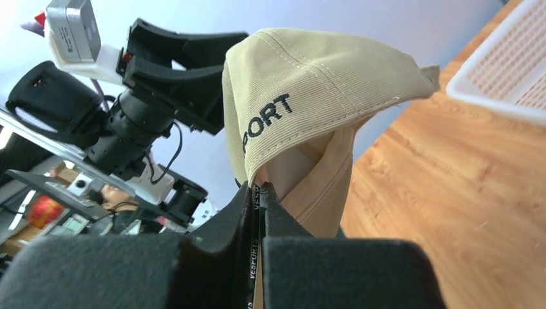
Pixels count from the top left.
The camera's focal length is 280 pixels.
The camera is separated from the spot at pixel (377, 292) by 3.0 cm.
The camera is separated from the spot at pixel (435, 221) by 49.2 cm.
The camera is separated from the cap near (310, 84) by 13.1 cm.
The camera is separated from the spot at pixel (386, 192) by 63.1 cm.
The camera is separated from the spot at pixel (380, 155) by 72.6 cm.
